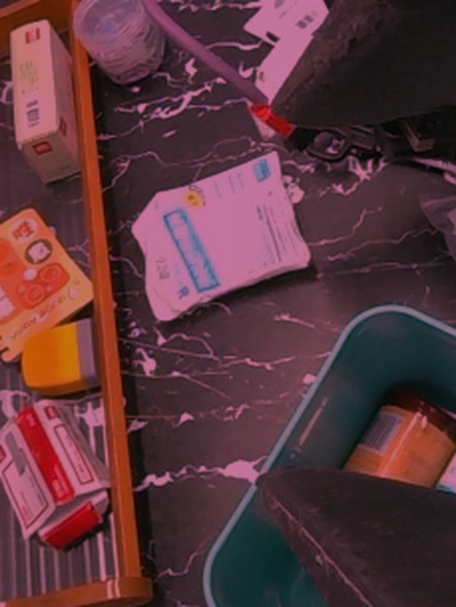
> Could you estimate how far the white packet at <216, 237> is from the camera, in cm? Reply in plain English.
52.1 centimeters, roughly.
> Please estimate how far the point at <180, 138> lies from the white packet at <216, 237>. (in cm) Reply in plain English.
Best guess: 10.7 centimeters.
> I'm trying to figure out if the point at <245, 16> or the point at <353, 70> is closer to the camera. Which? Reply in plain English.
It looks like the point at <353, 70> is nearer.
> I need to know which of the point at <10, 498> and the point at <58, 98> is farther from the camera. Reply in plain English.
The point at <58, 98> sits farther back.
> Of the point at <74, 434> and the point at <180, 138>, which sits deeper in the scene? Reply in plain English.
The point at <180, 138> is more distant.
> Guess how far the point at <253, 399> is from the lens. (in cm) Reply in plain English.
The point at <253, 399> sits about 48.7 centimeters away.
